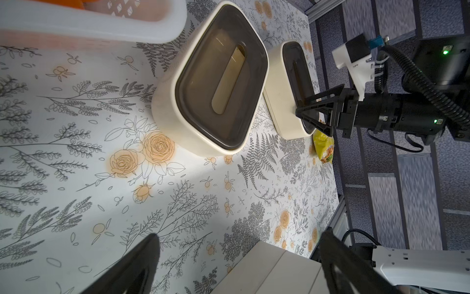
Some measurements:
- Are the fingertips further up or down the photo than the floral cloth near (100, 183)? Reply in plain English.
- In the photo, the fingertips appear further down.
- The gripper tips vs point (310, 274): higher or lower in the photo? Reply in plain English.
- In the photo, the gripper tips appear higher than point (310, 274).
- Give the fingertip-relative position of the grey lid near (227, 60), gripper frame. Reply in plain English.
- Approximately 0.013 meters to the left, 0.083 meters up and 0.185 meters forward.
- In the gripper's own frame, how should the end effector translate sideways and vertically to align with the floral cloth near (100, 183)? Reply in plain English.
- The sideways and vertical offset from the gripper's axis to the floral cloth near (100, 183) is 0.140 meters to the left and 0.020 meters down.
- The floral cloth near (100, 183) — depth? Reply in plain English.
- 0.169 meters from the camera.
